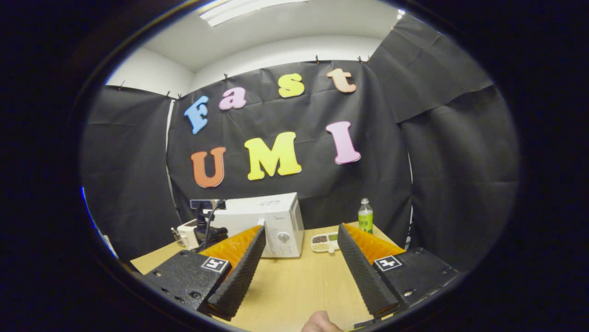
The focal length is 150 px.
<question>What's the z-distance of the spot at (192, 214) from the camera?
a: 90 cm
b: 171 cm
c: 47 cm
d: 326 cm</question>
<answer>a</answer>
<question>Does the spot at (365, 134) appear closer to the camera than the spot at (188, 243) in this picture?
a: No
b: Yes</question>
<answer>a</answer>
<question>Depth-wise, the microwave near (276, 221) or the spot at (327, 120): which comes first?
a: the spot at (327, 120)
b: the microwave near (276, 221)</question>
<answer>b</answer>
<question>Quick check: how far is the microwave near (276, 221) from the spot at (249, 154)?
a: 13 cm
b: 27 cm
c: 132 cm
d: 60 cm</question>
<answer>d</answer>
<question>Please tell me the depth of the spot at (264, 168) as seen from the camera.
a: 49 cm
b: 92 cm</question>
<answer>b</answer>
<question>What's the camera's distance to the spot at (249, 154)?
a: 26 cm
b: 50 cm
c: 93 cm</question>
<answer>c</answer>
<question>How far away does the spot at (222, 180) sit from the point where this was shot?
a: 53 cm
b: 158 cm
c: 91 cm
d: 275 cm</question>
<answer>c</answer>
